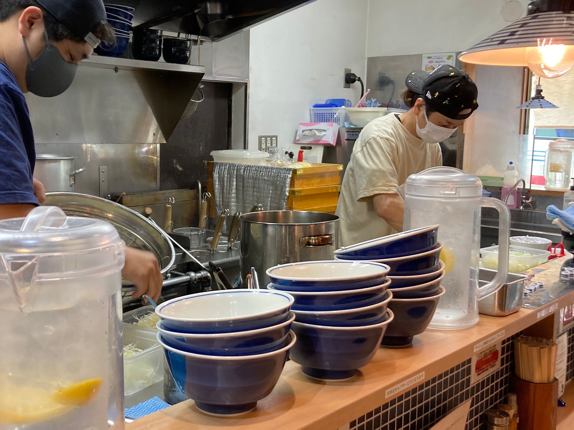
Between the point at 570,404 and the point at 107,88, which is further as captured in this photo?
the point at 107,88

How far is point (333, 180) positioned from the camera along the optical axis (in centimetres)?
453

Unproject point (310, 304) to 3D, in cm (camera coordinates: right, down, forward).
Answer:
(4, 15, 103)

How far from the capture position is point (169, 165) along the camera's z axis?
14.3 ft

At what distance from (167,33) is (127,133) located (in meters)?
0.71

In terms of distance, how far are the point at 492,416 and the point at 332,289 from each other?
942mm

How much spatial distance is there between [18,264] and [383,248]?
2.55ft

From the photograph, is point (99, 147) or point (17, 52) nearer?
point (17, 52)

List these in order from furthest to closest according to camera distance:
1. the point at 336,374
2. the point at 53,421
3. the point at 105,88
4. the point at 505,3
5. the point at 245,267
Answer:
1. the point at 505,3
2. the point at 105,88
3. the point at 245,267
4. the point at 336,374
5. the point at 53,421

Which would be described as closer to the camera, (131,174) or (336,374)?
(336,374)

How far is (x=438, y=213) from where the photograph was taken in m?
1.44

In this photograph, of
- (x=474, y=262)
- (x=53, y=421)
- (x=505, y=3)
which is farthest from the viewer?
(x=505, y=3)

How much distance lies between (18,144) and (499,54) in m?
1.48

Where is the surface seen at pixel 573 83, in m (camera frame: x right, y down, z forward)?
(2.66, -1.23, 5.99)

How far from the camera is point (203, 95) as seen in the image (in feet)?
14.6

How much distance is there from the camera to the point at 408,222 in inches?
59.0

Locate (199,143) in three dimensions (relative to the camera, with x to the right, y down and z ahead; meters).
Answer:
(-0.66, -0.54, 4.58)

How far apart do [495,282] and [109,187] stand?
2.89 metres

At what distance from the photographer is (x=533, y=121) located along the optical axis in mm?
6484

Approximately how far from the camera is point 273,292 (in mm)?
1018

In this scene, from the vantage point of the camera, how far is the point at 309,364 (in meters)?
1.07

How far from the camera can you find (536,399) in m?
1.80

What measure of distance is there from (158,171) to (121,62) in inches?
43.3
